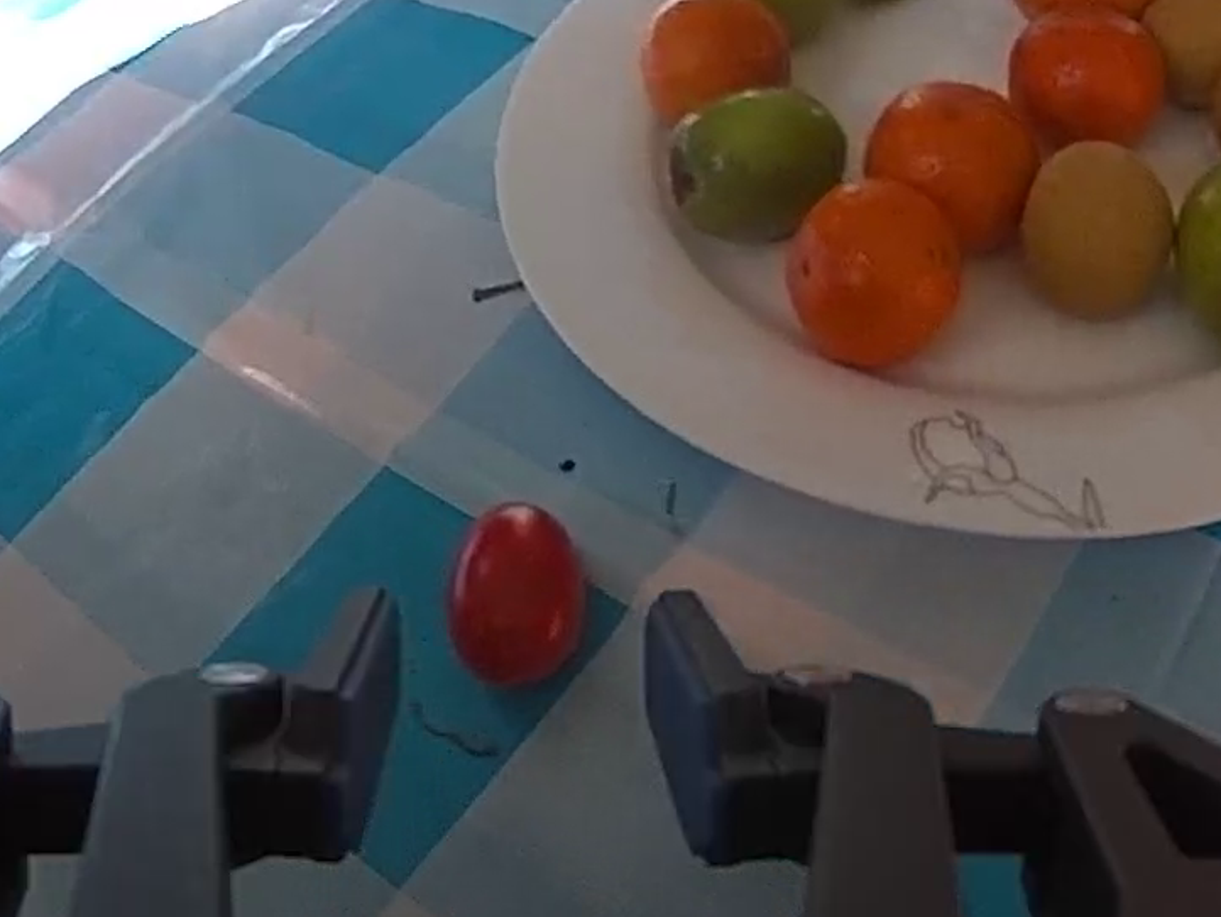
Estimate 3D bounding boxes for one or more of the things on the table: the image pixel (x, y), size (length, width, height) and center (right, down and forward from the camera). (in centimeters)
1. red cherry tomato: [516, 587], [2.5, 2.0, 1.7], [-1.4, 2.3, 19.6] cm

